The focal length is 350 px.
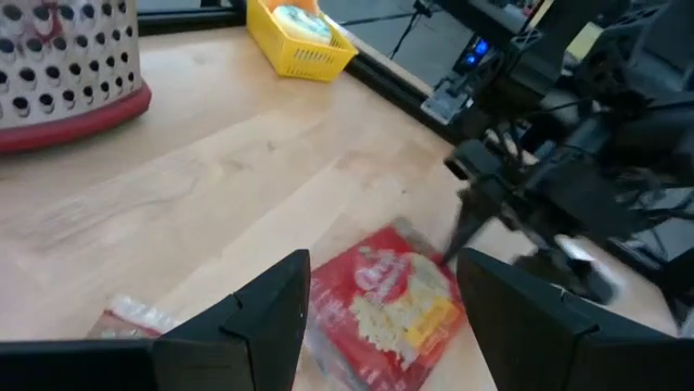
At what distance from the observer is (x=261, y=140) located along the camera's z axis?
0.349 m

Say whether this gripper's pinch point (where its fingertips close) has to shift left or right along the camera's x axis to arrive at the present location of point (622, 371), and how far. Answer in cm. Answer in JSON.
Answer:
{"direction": "right", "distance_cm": 2.9}

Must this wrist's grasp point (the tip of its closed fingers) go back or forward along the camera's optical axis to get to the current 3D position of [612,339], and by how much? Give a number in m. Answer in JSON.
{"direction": "back", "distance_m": 0.056}

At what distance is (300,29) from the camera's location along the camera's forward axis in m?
0.438

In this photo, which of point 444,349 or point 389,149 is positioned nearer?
point 444,349

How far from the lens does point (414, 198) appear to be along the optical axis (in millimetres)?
395

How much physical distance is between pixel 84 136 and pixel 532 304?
0.954ft

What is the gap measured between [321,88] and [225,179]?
0.796 ft

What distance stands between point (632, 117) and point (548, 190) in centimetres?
8.4

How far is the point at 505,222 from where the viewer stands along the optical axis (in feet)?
1.047

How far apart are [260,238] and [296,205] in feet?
0.169

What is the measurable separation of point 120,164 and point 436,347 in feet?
0.870

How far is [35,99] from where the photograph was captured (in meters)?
0.210

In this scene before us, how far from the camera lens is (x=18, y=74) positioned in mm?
197

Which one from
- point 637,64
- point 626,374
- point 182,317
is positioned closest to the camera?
point 626,374

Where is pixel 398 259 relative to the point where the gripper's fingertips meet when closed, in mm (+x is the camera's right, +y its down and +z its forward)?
(31, 31, 185)

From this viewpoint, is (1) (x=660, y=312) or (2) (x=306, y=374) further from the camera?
(1) (x=660, y=312)

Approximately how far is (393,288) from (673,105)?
0.777 ft

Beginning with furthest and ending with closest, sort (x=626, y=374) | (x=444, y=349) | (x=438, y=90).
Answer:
(x=438, y=90)
(x=444, y=349)
(x=626, y=374)

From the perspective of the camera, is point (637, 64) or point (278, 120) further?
point (278, 120)

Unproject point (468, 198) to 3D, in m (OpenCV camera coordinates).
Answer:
(0.105, -0.001, 0.310)

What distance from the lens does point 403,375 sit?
22.2 centimetres

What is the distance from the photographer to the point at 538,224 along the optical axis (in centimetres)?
29.1

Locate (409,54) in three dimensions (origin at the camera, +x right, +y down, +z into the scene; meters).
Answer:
(0.580, -1.409, 3.416)

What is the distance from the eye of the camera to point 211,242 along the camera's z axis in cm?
24.6

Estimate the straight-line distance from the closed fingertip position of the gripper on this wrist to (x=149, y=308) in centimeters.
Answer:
15.4

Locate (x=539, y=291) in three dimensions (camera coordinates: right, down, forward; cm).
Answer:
(4.0, 2.0, 7.4)
